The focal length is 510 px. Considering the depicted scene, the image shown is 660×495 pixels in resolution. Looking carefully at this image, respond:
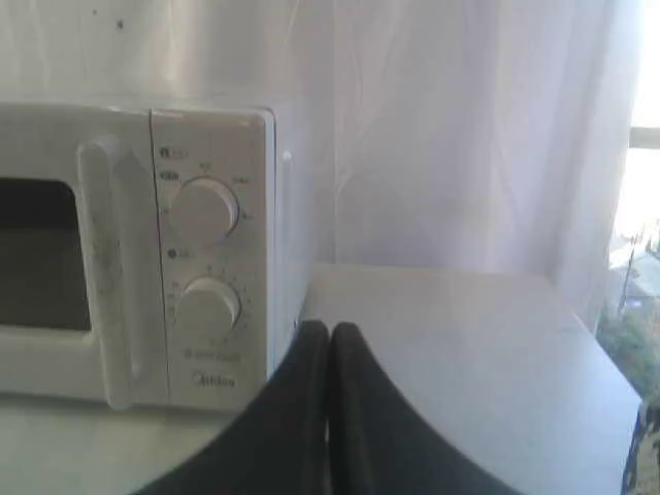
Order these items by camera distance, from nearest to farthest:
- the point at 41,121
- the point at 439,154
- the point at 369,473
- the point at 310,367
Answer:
the point at 369,473 → the point at 310,367 → the point at 41,121 → the point at 439,154

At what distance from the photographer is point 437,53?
651 mm

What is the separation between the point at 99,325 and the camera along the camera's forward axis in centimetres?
37.6

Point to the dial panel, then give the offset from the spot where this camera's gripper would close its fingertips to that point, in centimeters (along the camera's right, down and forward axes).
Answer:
[205,258], offset (-8.4, -0.9, 23.1)

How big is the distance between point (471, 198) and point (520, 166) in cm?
7.4

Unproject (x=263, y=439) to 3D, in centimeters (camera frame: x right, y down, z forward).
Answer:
(-0.9, 2.9, 7.0)

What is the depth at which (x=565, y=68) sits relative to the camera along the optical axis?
63.5 centimetres

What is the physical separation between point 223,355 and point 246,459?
12.71 inches

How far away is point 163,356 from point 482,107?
49.5 centimetres

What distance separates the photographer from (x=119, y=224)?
35.2cm

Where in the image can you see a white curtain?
(443,123)

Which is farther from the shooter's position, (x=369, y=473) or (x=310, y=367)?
(x=310, y=367)

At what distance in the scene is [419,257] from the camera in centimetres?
73.7

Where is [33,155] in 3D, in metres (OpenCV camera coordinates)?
(-0.197, -0.047, 0.344)

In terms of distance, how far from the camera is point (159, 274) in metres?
0.362

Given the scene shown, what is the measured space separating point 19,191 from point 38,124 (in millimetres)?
62

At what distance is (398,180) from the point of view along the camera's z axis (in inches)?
27.82

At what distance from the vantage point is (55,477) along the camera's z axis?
35.1 centimetres

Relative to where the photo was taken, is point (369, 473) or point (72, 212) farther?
point (72, 212)
